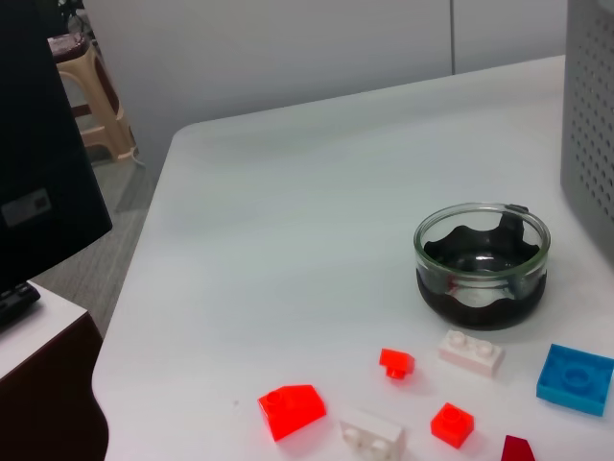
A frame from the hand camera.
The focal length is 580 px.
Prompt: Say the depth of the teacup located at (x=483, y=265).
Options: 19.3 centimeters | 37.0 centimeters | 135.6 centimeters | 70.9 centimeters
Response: 37.0 centimeters

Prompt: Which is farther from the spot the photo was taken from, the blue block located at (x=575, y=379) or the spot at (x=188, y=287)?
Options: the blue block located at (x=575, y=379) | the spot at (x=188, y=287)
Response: the spot at (x=188, y=287)

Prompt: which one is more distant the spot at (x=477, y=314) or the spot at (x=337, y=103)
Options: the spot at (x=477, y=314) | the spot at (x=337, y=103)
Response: the spot at (x=337, y=103)

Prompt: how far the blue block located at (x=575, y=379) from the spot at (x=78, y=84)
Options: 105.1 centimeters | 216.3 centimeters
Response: 216.3 centimeters

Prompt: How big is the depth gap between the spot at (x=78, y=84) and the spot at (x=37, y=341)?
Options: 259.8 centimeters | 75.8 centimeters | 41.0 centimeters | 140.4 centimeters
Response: 140.4 centimeters

